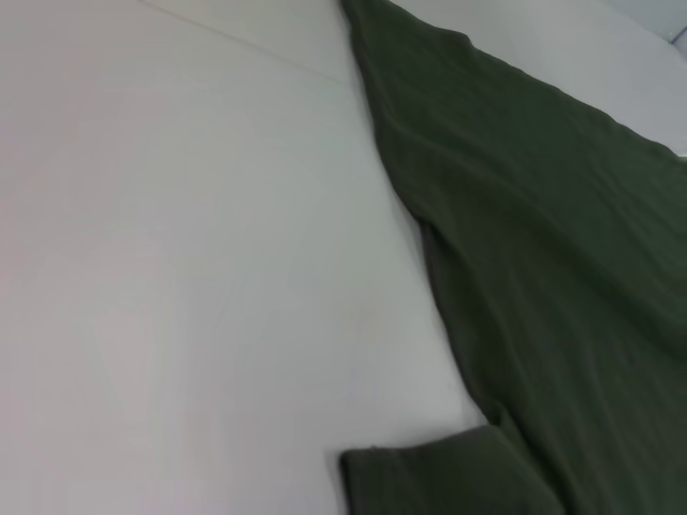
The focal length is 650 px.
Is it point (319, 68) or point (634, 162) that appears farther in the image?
point (634, 162)

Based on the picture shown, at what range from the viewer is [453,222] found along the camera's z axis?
1.253ft

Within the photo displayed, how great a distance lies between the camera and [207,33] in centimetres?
38.4

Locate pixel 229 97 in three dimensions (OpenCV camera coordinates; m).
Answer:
(-0.058, -0.089, 0.353)

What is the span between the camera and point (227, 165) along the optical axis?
0.313m

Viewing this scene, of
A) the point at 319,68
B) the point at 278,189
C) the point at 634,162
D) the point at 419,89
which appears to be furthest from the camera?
the point at 634,162

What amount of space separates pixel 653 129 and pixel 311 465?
68.8 cm

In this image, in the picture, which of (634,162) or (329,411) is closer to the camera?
(329,411)

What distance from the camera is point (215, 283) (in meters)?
0.260

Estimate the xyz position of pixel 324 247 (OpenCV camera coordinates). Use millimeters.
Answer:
(-6, -7, 311)

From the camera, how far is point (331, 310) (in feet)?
0.934

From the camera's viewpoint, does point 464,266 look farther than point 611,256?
No

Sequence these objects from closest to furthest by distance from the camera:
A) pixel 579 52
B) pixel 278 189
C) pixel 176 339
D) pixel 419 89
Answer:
pixel 176 339 → pixel 278 189 → pixel 419 89 → pixel 579 52

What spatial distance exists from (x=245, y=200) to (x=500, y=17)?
543 mm

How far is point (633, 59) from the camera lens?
3.135ft

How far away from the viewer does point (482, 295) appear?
0.336 metres

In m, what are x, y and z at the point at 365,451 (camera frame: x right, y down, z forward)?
(0.011, 0.071, 0.245)

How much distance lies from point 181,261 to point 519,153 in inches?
12.93

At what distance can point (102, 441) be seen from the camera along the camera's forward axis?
0.646 feet

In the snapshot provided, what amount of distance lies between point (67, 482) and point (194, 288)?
0.088 m

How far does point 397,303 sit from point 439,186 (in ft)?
0.386

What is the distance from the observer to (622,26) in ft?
3.529

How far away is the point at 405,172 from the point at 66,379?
0.244 meters
